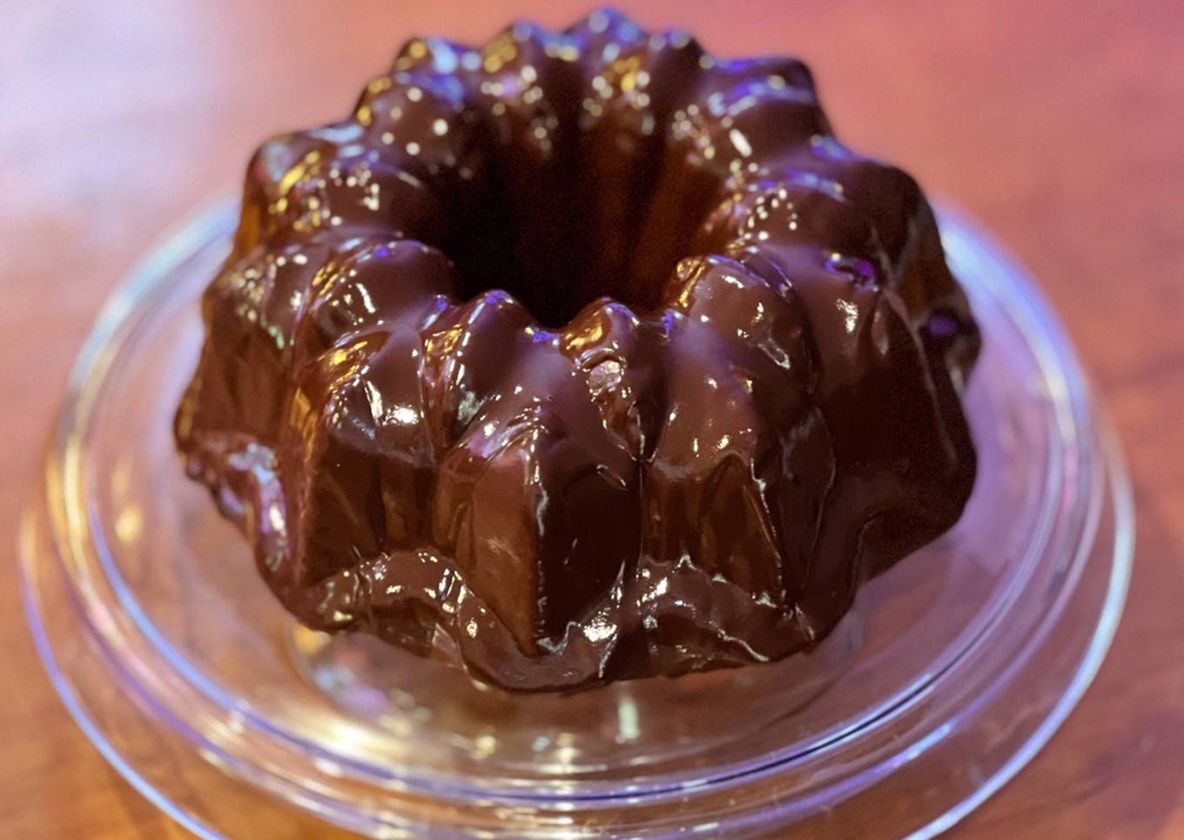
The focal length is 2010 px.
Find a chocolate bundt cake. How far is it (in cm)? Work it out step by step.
Position in the image: (584, 361)
Endpoints: (205, 361), (969, 366)
Size in the image = √((969 - 205)² + (366 - 361)²) = 764 px
True size ≈ 23.5 cm
Depth = focal length · true size / size in the image = 2010 · 23.5 / 764 = 61.8 cm
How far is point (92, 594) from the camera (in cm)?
69.1
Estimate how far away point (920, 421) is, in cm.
62.3
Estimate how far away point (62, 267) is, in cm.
84.7
